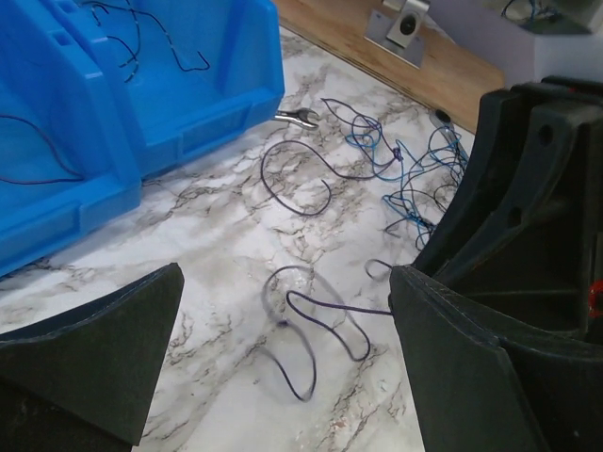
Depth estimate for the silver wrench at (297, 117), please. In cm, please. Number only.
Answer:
41.2
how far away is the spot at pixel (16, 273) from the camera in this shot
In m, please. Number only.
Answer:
0.235
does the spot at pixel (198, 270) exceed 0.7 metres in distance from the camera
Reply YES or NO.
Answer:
NO
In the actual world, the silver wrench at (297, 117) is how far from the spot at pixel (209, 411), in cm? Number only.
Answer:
30.5
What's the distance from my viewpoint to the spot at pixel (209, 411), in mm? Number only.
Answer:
238
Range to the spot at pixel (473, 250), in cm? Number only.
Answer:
16.0
